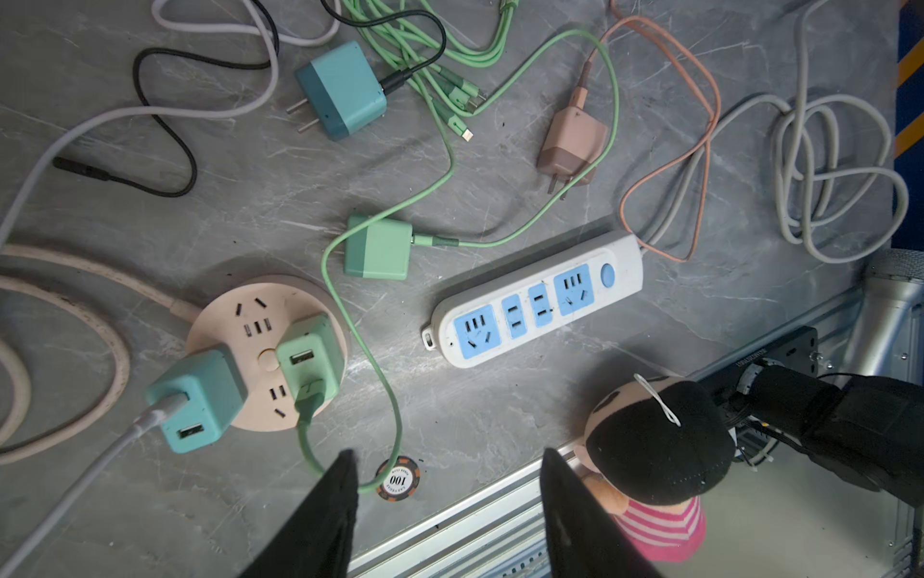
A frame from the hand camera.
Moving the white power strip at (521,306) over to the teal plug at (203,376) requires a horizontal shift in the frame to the left.
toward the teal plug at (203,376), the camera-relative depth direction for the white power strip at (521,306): closer
